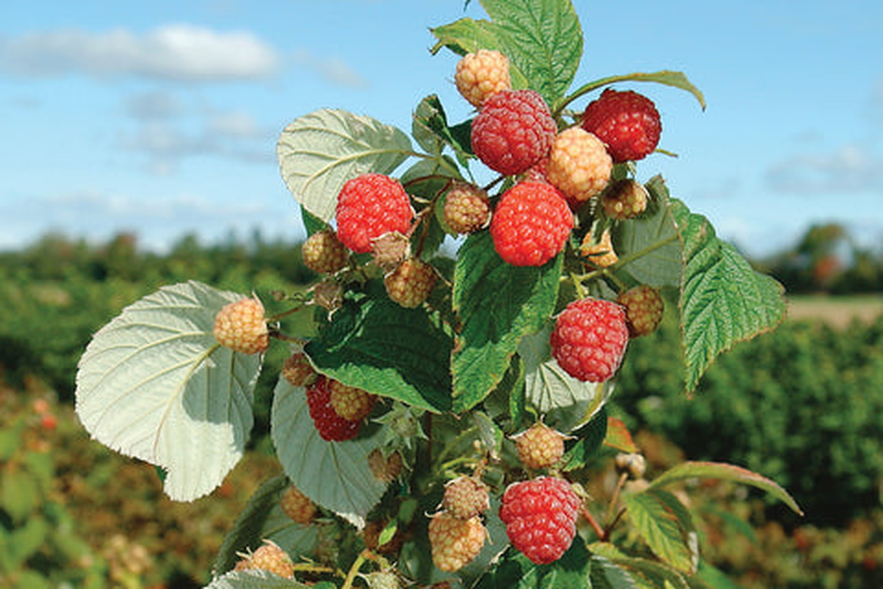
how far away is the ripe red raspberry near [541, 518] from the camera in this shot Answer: About 32.2 centimeters.
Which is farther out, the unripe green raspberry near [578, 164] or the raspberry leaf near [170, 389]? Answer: The raspberry leaf.
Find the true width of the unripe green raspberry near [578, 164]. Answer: About 1.6 centimeters.
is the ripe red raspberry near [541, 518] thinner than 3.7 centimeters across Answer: Yes.
